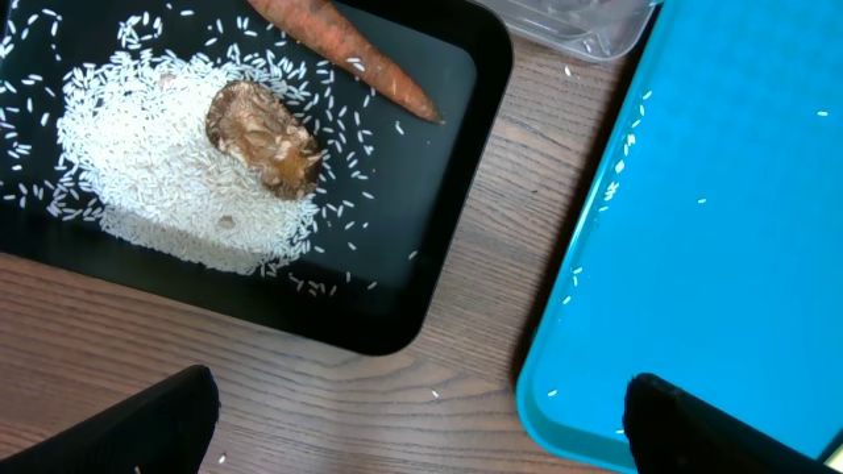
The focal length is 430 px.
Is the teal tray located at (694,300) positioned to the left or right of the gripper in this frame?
right
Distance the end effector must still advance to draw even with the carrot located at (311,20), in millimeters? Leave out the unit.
171
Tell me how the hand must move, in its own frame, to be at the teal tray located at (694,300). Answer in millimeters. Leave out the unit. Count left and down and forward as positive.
-181, 89, 165
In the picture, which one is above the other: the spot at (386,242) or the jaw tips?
the spot at (386,242)
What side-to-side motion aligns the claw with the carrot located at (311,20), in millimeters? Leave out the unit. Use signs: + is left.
56
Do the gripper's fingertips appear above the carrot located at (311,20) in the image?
no
